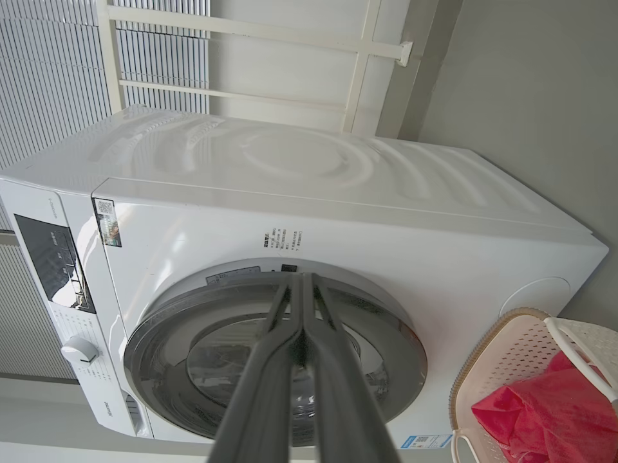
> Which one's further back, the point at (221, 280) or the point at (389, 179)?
The point at (389, 179).
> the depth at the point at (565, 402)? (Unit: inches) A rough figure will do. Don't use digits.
Fourteen inches.
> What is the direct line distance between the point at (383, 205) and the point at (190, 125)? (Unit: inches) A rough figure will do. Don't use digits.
Sixteen inches.
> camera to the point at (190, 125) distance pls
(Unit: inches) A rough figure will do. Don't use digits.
Twenty-three inches.
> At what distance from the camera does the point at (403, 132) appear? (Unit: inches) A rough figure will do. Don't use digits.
Forty-two inches.
